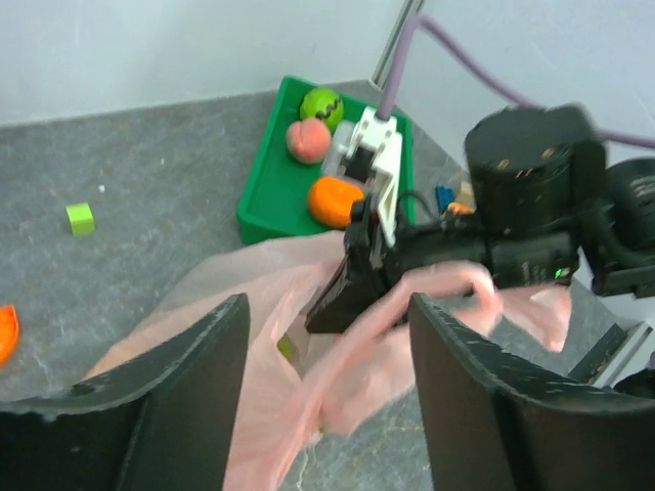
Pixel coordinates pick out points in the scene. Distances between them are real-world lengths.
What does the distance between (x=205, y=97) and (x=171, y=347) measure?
2.472 ft

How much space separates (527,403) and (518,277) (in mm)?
242

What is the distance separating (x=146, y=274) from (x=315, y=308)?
0.262 m

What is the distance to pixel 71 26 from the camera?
570mm

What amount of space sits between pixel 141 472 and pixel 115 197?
0.585 m

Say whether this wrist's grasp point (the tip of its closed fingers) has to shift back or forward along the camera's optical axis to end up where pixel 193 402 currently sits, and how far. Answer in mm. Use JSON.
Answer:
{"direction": "back", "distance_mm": 61}

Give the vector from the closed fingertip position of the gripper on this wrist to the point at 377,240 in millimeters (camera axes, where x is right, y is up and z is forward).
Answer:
(32, 22, 144)

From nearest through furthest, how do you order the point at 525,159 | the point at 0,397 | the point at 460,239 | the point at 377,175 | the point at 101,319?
the point at 525,159 < the point at 377,175 < the point at 460,239 < the point at 0,397 < the point at 101,319

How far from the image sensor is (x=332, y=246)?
1.527ft

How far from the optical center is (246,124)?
76.3cm

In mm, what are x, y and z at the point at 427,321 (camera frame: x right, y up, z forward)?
(27, -21, 120)

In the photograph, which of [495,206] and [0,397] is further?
[0,397]

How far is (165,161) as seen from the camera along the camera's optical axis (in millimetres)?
653

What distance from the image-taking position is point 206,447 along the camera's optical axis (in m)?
0.097

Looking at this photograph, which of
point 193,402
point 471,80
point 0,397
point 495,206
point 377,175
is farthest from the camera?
point 471,80

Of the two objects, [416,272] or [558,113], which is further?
[416,272]

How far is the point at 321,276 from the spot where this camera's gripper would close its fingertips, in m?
0.230

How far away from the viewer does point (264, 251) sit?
46.4cm

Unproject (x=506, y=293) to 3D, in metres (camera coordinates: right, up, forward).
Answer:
(0.128, -0.034, 0.314)

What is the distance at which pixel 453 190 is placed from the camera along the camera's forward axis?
834 mm

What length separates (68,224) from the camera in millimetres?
539

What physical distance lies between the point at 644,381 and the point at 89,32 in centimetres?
80.1

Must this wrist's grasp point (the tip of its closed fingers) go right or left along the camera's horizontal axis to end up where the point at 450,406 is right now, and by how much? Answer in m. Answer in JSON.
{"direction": "right", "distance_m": 0.027}

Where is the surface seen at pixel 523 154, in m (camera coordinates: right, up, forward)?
(0.102, 0.047, 0.229)

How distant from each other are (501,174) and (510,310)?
5.35 inches

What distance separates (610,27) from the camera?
2.179 ft

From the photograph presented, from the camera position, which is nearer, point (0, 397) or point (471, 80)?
point (0, 397)
